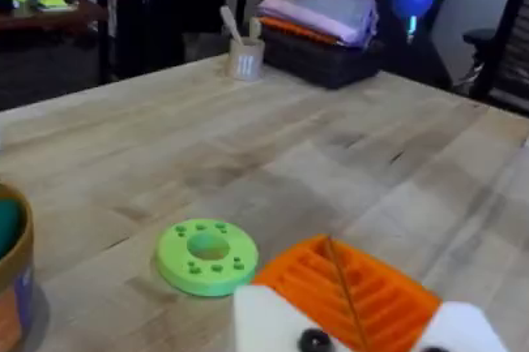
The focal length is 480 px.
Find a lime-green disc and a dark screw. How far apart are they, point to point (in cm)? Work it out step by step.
Lime-green disc: pixel (208, 254), depth ≈ 42.9 cm
Dark screw: pixel (315, 346), depth ≈ 10.8 cm
Gap across the image ≈ 2.6 cm
Depth gap = 42.9 - 10.8 = 32.1 cm
Straight-line distance = sqrt(gap across the image^2 + depth gap^2) = sqrt(2.6^2 + 32.1^2) = 32.2 cm
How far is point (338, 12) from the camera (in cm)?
80.8
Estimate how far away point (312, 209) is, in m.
0.519
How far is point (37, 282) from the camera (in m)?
0.389
